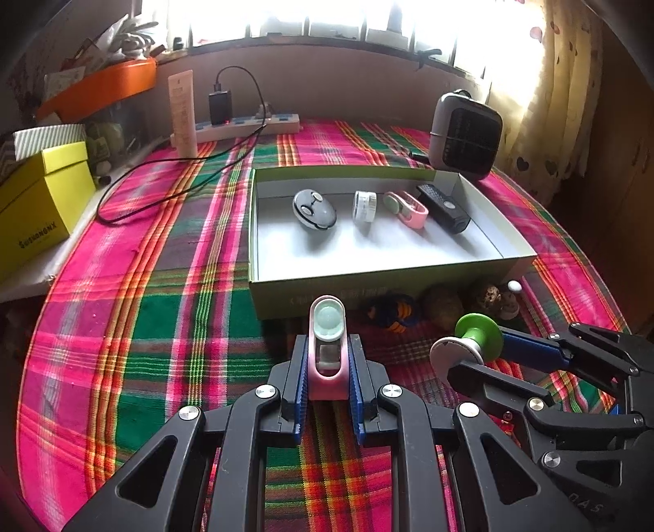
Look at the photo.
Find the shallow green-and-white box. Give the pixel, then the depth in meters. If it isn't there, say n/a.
409,278, 0.15m
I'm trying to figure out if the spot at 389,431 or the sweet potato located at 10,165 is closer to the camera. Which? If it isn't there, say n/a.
n/a
